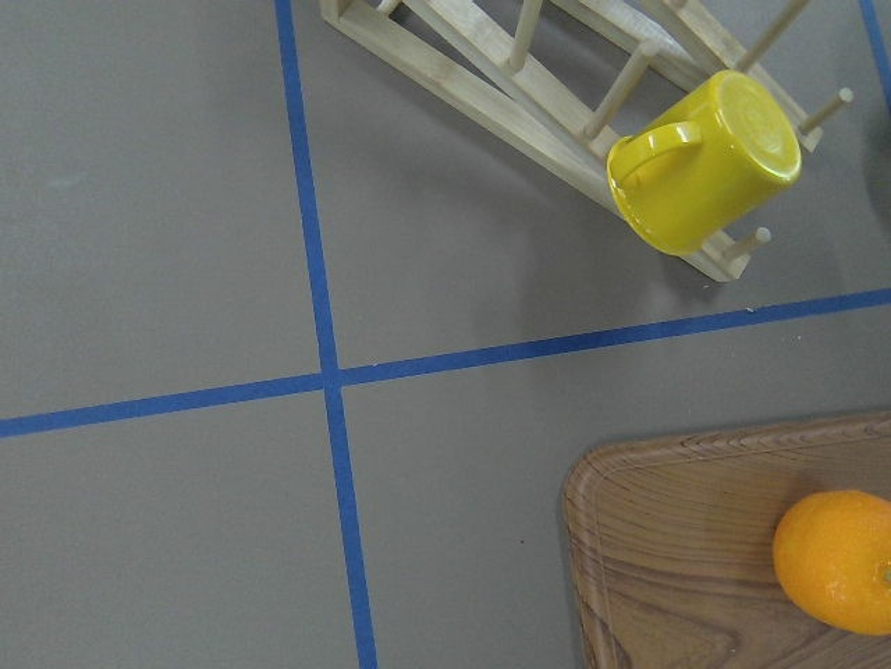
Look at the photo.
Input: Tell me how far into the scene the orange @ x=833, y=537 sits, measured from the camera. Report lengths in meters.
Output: 0.329 m
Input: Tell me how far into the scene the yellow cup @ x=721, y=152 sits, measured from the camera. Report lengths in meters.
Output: 0.301 m
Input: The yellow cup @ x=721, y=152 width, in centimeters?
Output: 6.4 cm
